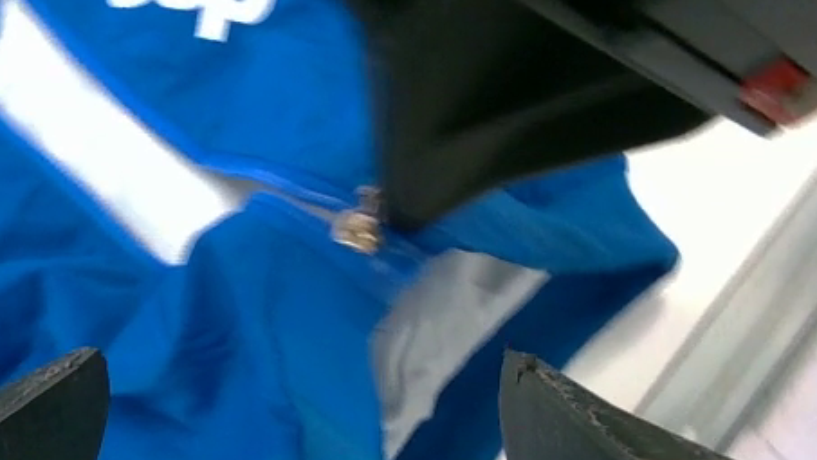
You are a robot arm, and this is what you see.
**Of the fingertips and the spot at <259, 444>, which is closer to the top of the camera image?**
The fingertips are nearer the top of the camera image than the spot at <259, 444>.

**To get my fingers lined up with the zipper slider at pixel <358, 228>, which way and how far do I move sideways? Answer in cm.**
For the zipper slider at pixel <358, 228>: 1.4 centimetres to the right.

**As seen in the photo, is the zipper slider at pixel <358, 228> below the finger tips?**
No.

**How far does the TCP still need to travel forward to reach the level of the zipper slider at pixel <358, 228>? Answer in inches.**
Estimated 2.0 inches.

